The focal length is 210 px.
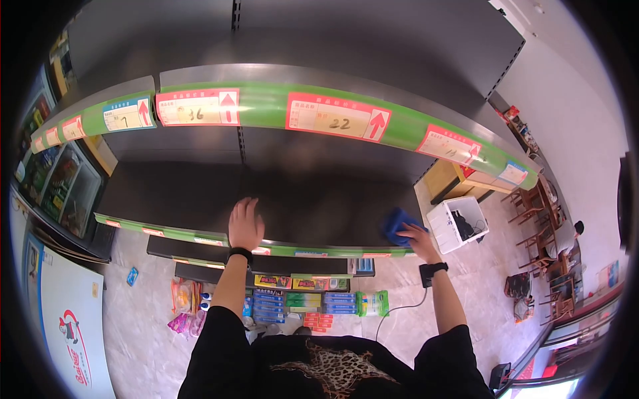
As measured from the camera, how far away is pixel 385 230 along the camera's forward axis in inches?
22.34

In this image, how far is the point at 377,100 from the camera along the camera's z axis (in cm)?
15.6

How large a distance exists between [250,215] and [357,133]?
1.187 ft

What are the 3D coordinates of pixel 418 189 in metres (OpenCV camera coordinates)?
(0.951, -0.141, 1.881)

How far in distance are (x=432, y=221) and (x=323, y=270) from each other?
1294 mm

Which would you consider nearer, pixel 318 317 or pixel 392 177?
pixel 392 177

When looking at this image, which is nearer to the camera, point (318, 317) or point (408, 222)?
point (408, 222)

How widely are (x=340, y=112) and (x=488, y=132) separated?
18.5cm

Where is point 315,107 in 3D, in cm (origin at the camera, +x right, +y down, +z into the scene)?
(-0.7, -8.0, 15.7)

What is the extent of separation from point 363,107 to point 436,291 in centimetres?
44.8

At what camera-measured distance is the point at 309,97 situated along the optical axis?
152 mm

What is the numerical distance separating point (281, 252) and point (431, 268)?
15.34 inches

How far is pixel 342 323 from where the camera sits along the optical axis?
1219mm

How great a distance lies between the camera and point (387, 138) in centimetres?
18.4

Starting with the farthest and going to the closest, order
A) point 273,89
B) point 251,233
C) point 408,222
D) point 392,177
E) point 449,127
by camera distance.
point 392,177, point 408,222, point 251,233, point 449,127, point 273,89

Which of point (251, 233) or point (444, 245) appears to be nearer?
point (251, 233)

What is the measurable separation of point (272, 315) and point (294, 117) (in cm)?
129.7

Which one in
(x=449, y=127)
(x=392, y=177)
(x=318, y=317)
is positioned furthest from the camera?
(x=318, y=317)

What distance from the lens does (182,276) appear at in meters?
1.070

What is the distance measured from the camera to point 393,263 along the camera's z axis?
155.3cm

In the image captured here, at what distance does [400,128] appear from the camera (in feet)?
0.573

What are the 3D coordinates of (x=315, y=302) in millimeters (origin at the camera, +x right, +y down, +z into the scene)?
(-50, 653, 1240)

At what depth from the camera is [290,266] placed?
87.7 centimetres
